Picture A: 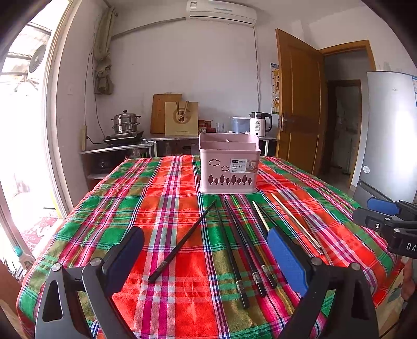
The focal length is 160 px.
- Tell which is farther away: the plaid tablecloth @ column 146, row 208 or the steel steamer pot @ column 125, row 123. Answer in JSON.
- {"estimate": "steel steamer pot"}
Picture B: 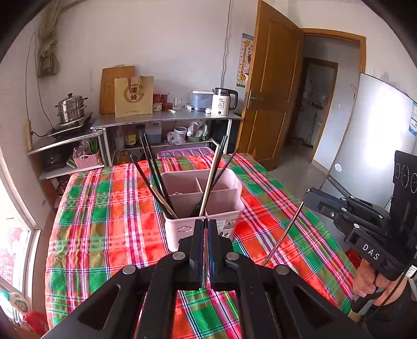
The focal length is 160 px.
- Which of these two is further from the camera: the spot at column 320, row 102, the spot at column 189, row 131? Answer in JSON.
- {"estimate": "spot at column 320, row 102"}
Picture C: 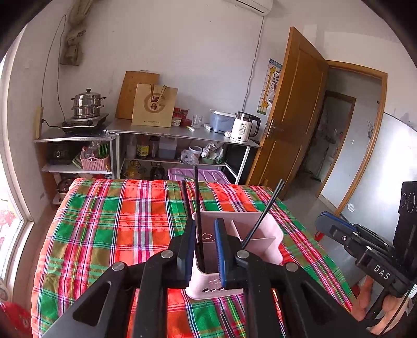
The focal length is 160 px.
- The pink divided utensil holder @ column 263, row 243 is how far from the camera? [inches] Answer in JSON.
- {"estimate_in": 9.9}
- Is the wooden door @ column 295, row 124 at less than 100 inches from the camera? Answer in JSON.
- {"estimate": true}
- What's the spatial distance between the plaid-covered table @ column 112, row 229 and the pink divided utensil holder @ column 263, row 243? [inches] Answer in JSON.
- {"estimate_in": 12.8}
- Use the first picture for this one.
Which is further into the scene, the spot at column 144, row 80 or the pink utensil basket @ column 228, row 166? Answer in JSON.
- {"estimate": "spot at column 144, row 80"}
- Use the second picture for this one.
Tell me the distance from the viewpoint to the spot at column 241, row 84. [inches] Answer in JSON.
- {"estimate_in": 60.5}
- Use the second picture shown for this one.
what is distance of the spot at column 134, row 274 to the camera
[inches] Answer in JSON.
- {"estimate_in": 2.5}
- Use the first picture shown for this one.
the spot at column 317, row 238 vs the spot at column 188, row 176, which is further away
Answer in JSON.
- {"estimate": "spot at column 188, row 176"}
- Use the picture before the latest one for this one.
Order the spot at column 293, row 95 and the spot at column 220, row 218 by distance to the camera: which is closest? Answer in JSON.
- {"estimate": "spot at column 220, row 218"}
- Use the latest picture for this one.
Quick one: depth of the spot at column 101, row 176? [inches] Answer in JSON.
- {"estimate_in": 42.3}
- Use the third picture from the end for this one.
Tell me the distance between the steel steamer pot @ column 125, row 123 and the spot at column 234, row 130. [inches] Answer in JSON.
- {"estimate_in": 42.8}
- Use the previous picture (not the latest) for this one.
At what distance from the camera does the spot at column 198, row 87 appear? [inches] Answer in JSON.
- {"estimate_in": 55.3}
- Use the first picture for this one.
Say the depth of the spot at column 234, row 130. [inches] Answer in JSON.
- {"estimate_in": 63.0}
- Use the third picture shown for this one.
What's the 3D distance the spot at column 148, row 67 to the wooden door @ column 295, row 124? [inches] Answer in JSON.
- {"estimate_in": 57.4}
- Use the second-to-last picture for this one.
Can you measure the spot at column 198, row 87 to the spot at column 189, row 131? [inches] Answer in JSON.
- {"estimate_in": 18.5}
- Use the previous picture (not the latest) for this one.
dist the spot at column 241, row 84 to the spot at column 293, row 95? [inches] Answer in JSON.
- {"estimate_in": 24.4}
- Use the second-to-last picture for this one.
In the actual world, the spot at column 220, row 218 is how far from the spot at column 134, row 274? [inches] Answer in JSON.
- {"estimate_in": 8.9}
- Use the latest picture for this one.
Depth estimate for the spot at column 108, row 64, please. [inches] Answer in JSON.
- {"estimate_in": 35.5}
